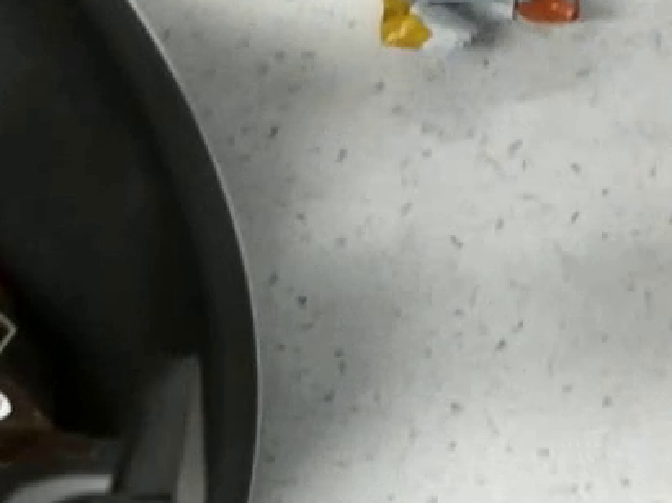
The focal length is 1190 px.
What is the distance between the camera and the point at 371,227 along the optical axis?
28.2cm

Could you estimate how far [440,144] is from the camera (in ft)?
0.90

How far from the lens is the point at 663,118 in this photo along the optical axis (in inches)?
11.00

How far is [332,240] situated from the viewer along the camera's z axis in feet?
0.92

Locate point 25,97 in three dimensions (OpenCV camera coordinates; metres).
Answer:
(-0.067, -0.033, 0.255)

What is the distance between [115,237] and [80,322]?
23 mm

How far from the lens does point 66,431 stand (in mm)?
267

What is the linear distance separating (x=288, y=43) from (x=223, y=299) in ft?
0.23

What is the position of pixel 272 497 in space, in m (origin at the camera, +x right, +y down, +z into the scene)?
(-0.017, 0.063, 0.306)

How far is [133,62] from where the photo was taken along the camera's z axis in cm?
20.1

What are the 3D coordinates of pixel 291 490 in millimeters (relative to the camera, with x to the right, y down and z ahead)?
(-12, 62, 306)

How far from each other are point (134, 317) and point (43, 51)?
6.3 cm

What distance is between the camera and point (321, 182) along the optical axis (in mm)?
276

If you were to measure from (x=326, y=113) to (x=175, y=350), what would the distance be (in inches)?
2.49

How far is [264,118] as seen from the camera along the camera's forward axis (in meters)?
0.27

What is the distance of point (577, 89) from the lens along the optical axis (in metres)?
0.27

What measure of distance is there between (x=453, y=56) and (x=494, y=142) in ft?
0.07

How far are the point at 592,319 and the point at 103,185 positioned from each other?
0.12 meters
